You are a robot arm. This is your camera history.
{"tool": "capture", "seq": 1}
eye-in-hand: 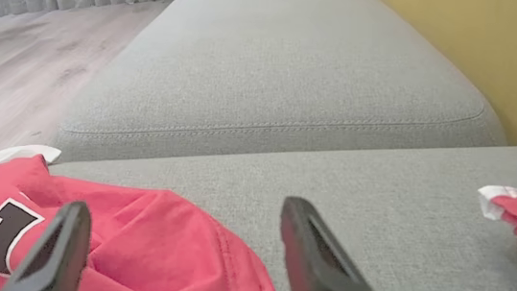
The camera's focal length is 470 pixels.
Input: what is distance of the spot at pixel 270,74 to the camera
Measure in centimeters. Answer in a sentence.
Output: It's 61.8 cm away.
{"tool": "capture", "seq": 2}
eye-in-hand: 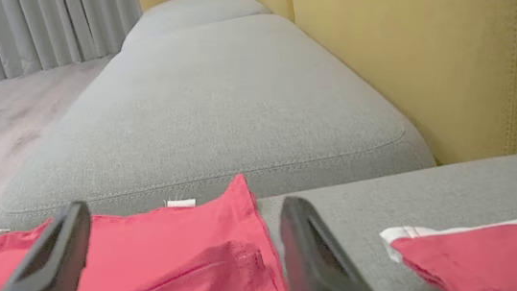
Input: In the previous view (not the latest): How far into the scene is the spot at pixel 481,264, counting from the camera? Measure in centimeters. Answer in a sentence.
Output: The depth is 25.6 cm.
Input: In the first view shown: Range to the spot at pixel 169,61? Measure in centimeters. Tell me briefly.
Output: Around 69.3 cm.
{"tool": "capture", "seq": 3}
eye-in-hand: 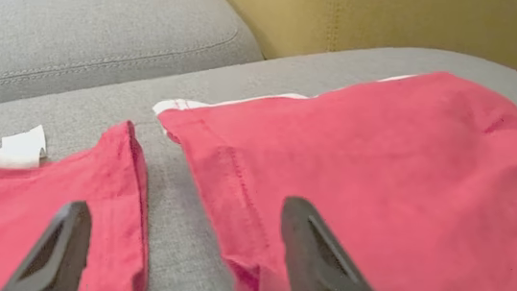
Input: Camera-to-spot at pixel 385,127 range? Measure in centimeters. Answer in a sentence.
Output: It's 21.0 cm away.
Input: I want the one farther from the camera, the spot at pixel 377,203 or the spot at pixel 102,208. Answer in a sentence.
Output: The spot at pixel 102,208 is further.
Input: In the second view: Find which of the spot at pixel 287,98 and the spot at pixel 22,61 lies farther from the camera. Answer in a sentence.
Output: I think the spot at pixel 22,61.
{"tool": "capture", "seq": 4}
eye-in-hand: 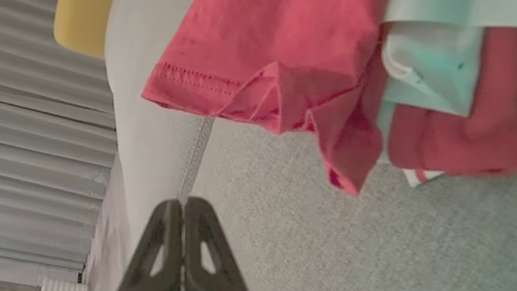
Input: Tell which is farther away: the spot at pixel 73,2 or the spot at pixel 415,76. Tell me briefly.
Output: The spot at pixel 73,2, I'd say.
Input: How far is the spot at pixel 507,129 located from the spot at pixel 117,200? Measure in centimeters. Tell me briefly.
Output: Just about 311.7 cm.
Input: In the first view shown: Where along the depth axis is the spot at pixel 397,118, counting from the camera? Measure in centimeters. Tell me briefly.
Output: 54.9 cm.
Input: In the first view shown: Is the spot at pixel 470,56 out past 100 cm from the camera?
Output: No
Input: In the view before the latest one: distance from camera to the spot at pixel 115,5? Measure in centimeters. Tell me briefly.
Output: About 55.7 cm from the camera.
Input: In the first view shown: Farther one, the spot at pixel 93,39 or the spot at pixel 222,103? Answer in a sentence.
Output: It would be the spot at pixel 93,39.
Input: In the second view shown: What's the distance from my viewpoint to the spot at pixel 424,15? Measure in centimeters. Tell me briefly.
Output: About 63.7 cm.
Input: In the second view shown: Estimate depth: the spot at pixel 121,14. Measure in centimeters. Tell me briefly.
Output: 340.0 cm from the camera.
